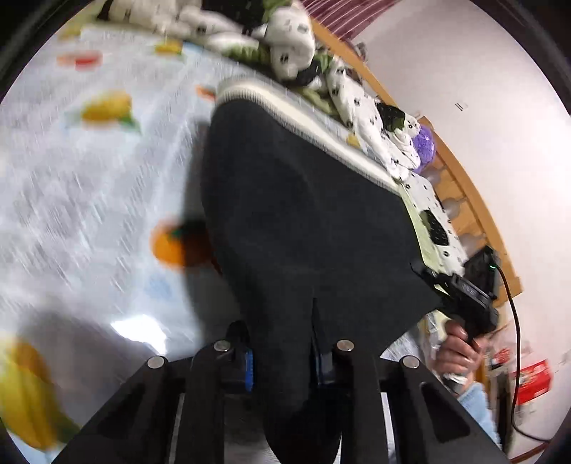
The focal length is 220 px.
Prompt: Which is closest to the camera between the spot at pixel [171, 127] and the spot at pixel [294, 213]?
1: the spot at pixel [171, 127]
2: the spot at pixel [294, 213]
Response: 2

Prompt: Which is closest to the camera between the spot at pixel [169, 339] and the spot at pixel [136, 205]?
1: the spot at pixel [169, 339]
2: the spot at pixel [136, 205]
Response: 1

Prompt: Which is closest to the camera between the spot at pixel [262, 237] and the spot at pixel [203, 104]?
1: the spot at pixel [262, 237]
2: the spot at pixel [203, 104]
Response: 1

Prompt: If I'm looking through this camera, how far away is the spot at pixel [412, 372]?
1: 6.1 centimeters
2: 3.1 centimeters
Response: 1

